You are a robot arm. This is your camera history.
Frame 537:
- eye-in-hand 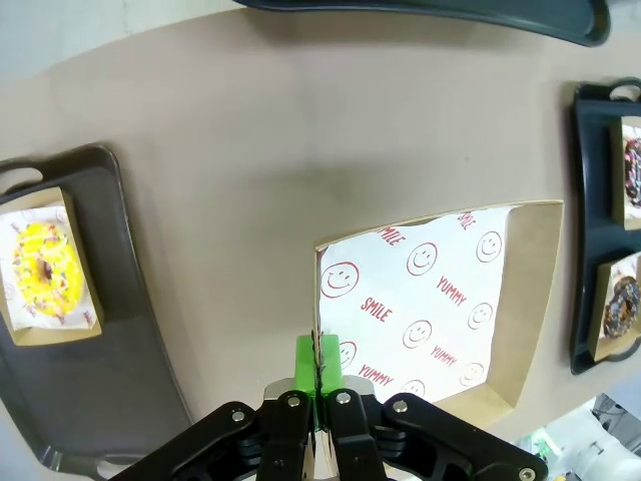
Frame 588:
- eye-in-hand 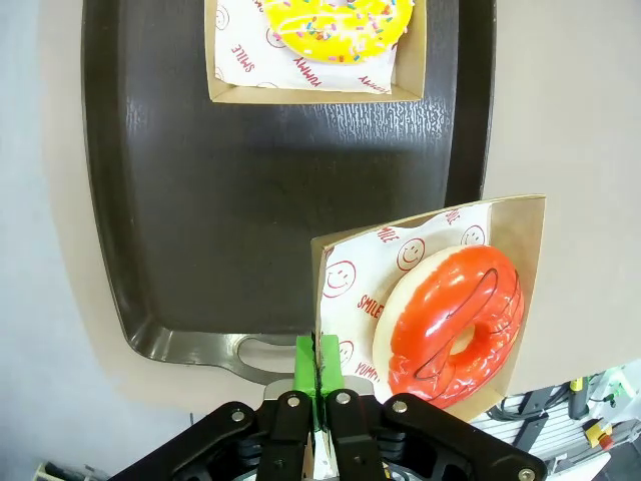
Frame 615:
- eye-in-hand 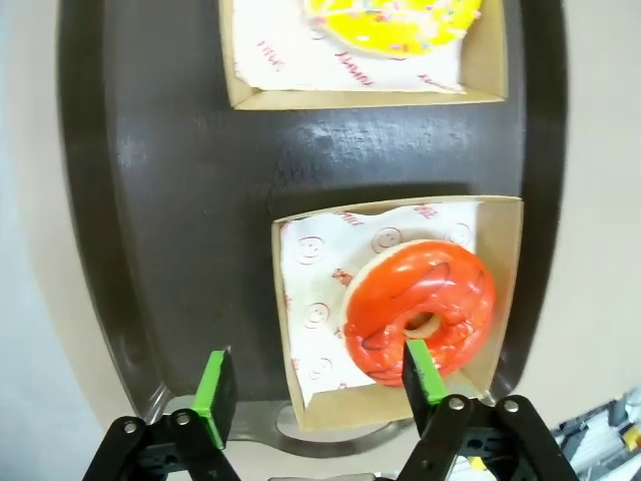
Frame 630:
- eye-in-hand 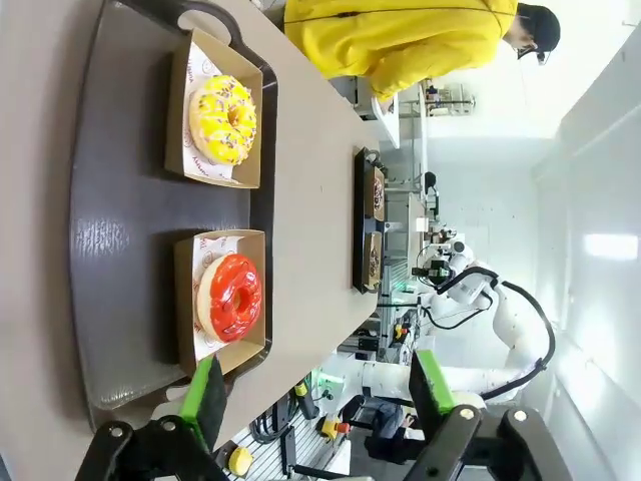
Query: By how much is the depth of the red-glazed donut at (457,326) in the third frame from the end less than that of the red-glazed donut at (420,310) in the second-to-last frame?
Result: 3.5 centimetres
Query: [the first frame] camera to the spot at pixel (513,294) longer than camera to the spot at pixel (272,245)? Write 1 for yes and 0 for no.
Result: 0
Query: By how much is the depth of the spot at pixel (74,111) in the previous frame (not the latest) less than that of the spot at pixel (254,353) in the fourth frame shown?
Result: 26.2 centimetres
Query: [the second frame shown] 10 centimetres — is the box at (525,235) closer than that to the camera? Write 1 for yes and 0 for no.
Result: 0
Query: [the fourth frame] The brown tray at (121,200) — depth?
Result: 26.7 centimetres
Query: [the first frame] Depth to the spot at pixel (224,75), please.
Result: 30.0 centimetres
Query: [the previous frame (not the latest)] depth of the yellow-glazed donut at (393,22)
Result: 13.7 centimetres
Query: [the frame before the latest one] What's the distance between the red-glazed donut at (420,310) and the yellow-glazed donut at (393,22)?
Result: 14.4 centimetres
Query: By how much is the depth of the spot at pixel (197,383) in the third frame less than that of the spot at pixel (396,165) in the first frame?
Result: 9.5 centimetres
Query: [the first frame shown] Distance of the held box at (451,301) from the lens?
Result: 18.4 centimetres
